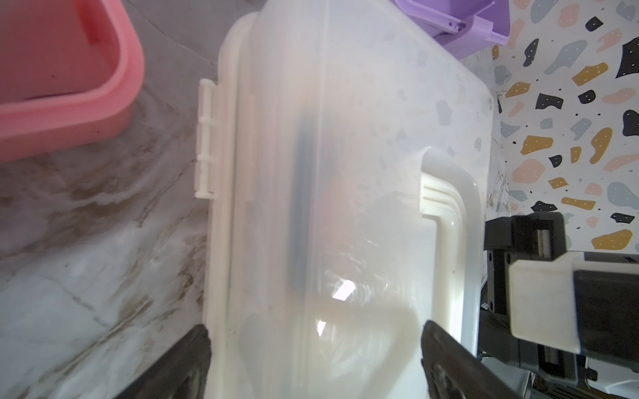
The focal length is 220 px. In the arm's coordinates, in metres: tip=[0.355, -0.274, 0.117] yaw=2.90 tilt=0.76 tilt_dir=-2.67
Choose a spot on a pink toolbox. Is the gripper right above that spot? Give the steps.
Pink toolbox: at (69, 103)
Going straight down, the gripper lands at: (315, 332)
Offset right in the image ≈ -0.078 m
Offset up in the image ≈ 0.083 m
Image right, in the arm's axes = (cos(yaw), sin(yaw)) = (cos(2.90), sin(2.90)) = (-0.971, 0.239)
Image up, in the arm's axes = (-sin(yaw), cos(yaw)) = (-0.239, -0.971)
Move = offset right × image right + offset up × image up = -0.078 × (-0.971, 0.239) + 0.083 × (-0.239, -0.971) = (0.056, -0.099) m
Goal = tip + move = (0.355, -0.274) + (0.056, -0.099) = (0.411, -0.373) m
Distance to move = √(0.056² + (-0.099)²) = 0.114 m
Lined up (within 0.02 m)? 0.114 ≥ 0.02, so no
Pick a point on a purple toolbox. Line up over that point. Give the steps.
Purple toolbox: at (449, 21)
Going straight down, the gripper lands at: (315, 332)
Offset right in the image ≈ 0.168 m
Offset up in the image ≈ 0.210 m
Image right, in the arm's axes = (cos(yaw), sin(yaw)) = (cos(2.90), sin(2.90)) = (-0.971, 0.239)
Image up, in the arm's axes = (-sin(yaw), cos(yaw)) = (-0.239, -0.971)
Move = offset right × image right + offset up × image up = 0.168 × (-0.971, 0.239) + 0.210 × (-0.239, -0.971) = (-0.213, -0.164) m
Goal = tip + move = (0.355, -0.274) + (-0.213, -0.164) = (0.142, -0.438) m
Distance to move = √((-0.213)² + (-0.164)²) = 0.269 m
Lined up to begin with (within 0.02 m)? 0.269 ≥ 0.02, so no
